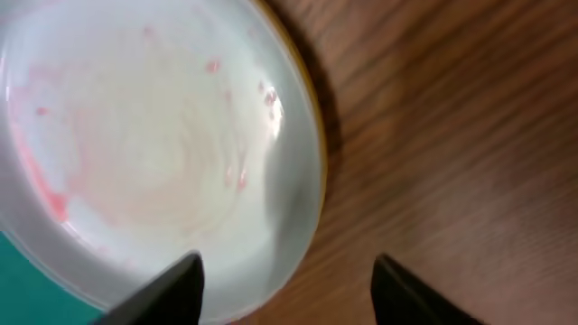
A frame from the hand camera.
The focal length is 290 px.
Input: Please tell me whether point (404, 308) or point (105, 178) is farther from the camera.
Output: point (105, 178)
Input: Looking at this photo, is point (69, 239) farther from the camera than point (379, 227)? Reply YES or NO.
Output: YES
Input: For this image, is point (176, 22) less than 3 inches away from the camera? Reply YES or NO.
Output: NO
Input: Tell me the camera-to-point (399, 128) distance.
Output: 4.9 inches
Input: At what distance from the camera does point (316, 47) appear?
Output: 4.7 inches
